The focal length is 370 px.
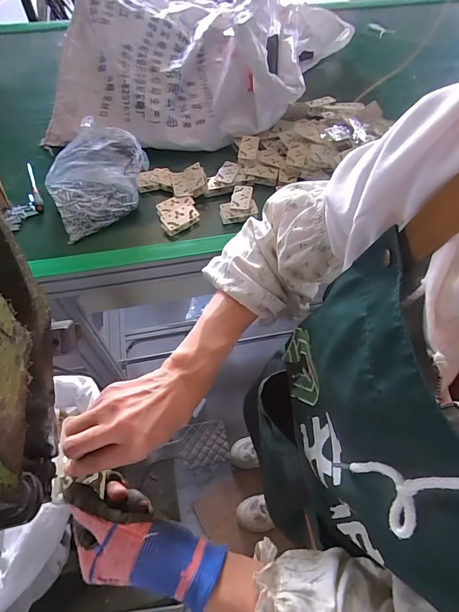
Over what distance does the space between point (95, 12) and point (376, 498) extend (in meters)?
1.149

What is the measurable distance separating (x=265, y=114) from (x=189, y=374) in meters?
0.796

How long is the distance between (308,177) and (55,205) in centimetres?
58.3

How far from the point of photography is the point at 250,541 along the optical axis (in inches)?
46.01

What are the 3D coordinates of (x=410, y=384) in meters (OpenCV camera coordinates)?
(0.100, 0.043, 0.201)

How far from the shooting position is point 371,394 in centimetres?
24.0

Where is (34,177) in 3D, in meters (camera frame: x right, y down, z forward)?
(-0.469, -0.308, 0.880)

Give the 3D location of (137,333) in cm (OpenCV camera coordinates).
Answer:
(-36.2, 10.9, 143.6)

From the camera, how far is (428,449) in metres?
0.204

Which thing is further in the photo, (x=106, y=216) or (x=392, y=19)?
(x=392, y=19)

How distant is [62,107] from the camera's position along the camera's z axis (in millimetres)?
967

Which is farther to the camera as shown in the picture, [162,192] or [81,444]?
[162,192]

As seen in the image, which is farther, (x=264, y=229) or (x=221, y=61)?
(x=221, y=61)

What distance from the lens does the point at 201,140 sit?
0.916 metres

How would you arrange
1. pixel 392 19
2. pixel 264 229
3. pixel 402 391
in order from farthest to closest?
1. pixel 392 19
2. pixel 264 229
3. pixel 402 391

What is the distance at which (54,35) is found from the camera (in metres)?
1.279

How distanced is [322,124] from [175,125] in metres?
0.372

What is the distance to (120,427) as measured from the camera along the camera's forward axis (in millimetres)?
297

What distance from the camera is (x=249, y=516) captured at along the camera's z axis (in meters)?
1.200

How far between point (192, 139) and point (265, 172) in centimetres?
20.5

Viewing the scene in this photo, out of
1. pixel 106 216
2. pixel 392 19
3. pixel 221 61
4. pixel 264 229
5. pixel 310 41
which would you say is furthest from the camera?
pixel 392 19

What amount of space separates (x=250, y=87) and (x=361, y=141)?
323mm

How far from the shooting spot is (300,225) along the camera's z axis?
0.367m
